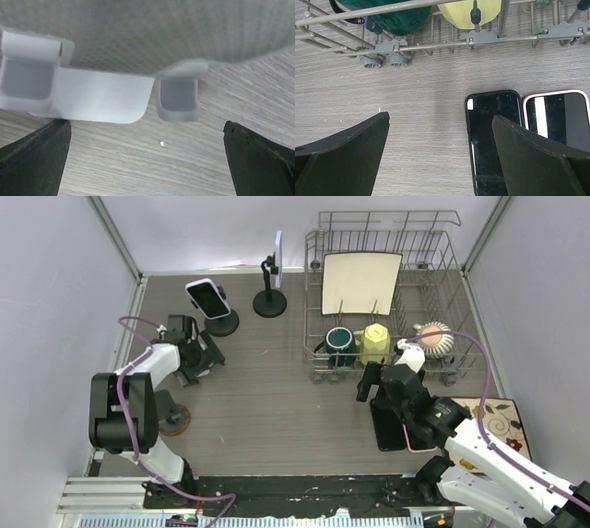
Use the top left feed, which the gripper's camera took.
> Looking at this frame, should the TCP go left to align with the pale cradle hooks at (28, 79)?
yep
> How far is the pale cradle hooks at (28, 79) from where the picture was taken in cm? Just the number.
7.8
